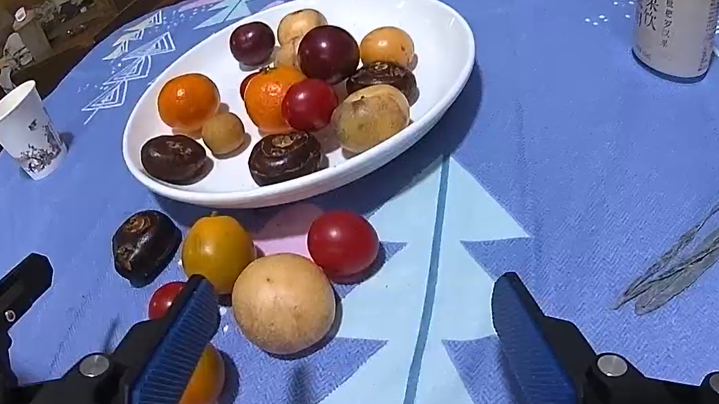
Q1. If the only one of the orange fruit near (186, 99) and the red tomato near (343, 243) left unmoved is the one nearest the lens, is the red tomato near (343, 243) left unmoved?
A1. Yes.

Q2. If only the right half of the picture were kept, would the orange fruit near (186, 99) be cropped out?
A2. Yes.

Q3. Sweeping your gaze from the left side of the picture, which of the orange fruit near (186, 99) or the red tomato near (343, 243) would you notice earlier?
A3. The orange fruit.

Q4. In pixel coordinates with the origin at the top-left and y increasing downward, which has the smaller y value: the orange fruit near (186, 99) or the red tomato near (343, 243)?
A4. The orange fruit.

